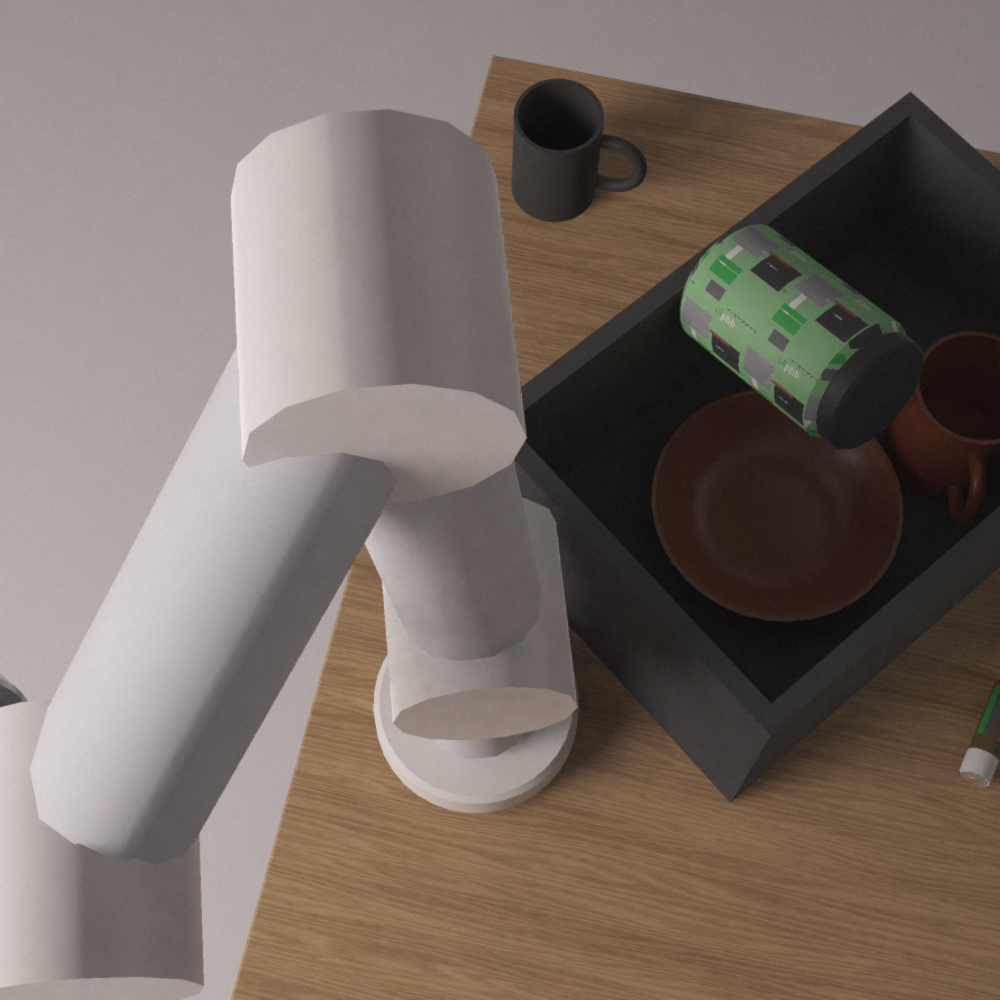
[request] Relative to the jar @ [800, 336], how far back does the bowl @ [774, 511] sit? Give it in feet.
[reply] 0.6ft
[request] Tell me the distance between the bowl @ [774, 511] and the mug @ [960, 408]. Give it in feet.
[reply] 0.5ft
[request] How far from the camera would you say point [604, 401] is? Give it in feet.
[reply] 3.8ft
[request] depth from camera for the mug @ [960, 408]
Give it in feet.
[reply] 4.1ft
